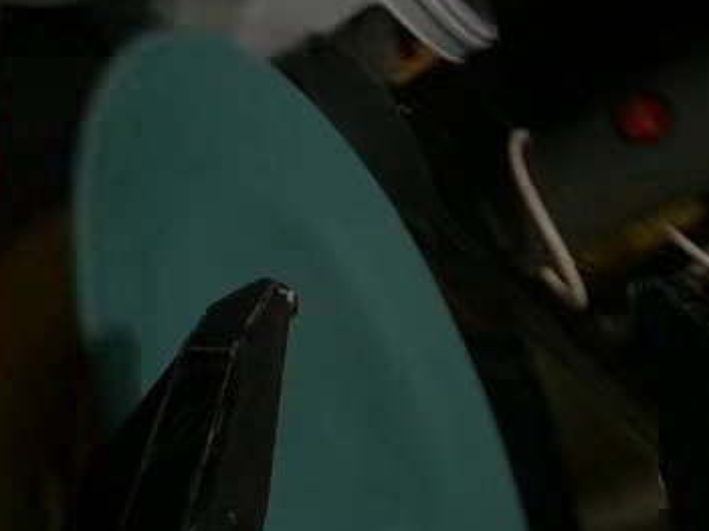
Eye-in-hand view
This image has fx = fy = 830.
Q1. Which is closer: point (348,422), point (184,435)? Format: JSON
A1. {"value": "point (184,435)"}

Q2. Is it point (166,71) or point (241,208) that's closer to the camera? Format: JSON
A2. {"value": "point (166,71)"}

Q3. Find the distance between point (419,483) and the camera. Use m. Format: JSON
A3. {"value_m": 0.275}

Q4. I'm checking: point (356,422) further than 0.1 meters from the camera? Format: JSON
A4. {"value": true}

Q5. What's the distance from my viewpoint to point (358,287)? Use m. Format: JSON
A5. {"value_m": 0.286}

